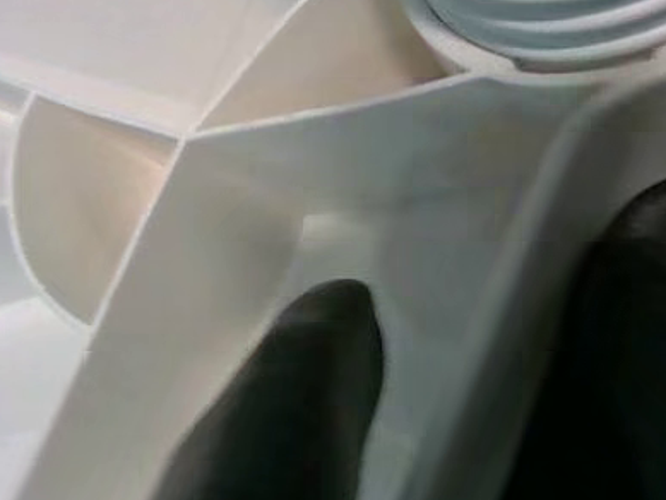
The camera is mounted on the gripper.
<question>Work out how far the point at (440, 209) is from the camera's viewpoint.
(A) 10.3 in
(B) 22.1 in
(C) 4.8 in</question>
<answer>(C)</answer>
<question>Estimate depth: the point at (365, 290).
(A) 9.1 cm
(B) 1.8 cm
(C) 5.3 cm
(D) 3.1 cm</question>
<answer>(A)</answer>
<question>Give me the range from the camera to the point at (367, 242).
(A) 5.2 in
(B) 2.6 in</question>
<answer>(A)</answer>
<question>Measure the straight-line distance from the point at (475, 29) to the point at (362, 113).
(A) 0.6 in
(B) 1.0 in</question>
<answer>(B)</answer>
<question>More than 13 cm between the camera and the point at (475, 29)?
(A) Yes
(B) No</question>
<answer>(B)</answer>
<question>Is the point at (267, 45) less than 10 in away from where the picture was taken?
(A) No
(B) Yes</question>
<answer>(B)</answer>
